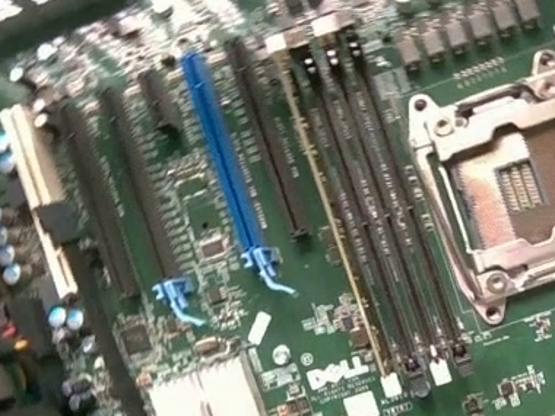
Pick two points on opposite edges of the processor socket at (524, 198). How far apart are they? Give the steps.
Actual span ≈ 8.3 cm
Endpoints: (487, 92), (554, 280)
Span in the image = sqrt((554 - 487)^2 + (280 - 92)^2) = 200 px
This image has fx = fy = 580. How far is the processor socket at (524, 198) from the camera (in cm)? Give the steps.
Depth = focal length * actual span / span in the image = 580 * 8.3 / 200 = 24.1 cm
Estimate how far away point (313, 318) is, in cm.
25.2
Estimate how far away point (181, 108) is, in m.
0.256
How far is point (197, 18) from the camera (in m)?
0.254
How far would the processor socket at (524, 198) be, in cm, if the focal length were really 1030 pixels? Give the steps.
Depth = focal length * actual span / span in the image = 1030 * 8.3 / 200 = 42.7 cm
